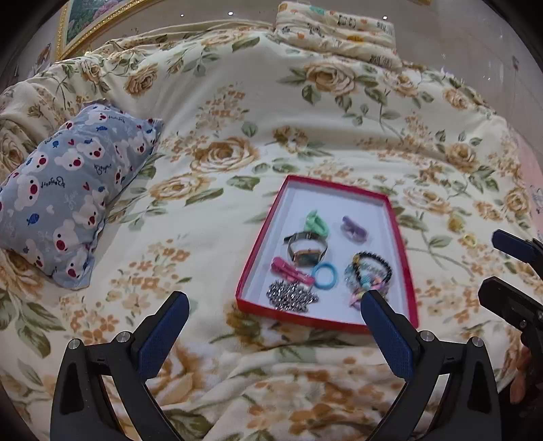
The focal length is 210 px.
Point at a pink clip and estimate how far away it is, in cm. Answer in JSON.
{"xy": [280, 267], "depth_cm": 25.8}
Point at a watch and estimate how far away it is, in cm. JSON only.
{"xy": [304, 257], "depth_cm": 27.1}
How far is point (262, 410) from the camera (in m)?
0.141
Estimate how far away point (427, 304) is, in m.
0.219
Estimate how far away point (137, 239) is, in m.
0.340
